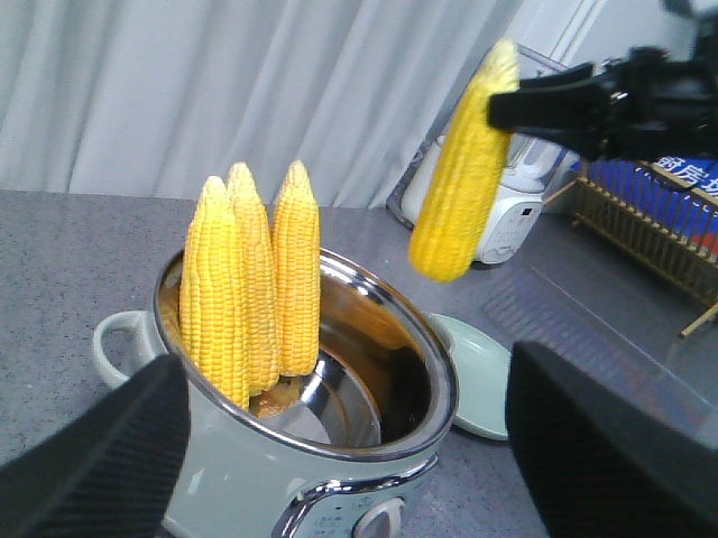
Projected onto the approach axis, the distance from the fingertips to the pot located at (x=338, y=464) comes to 0.155m.
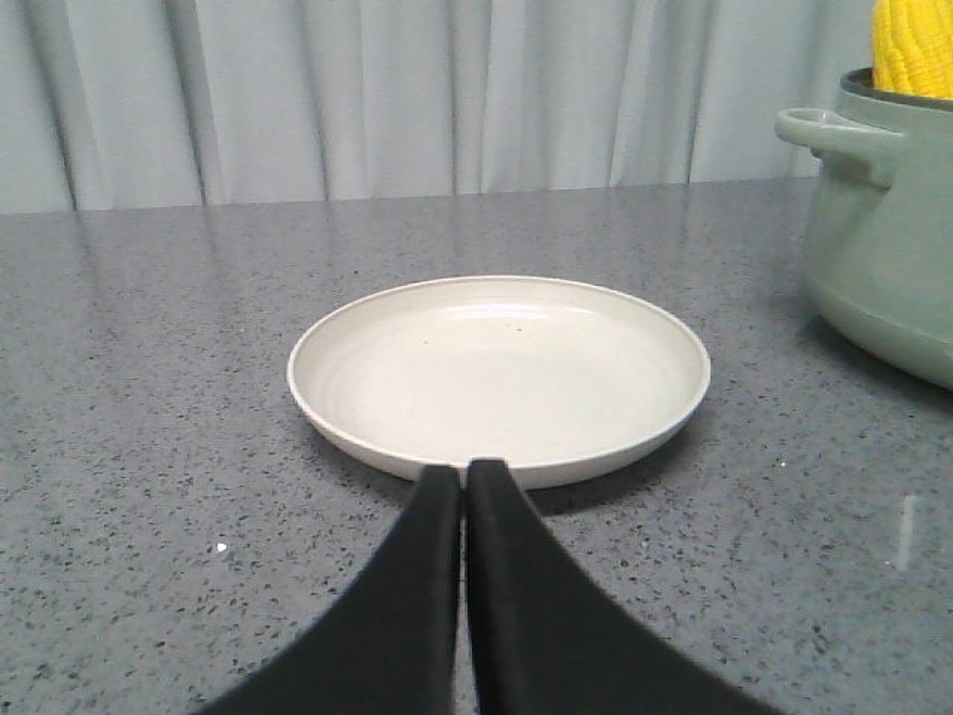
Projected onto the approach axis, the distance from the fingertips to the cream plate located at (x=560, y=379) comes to 0.234m.
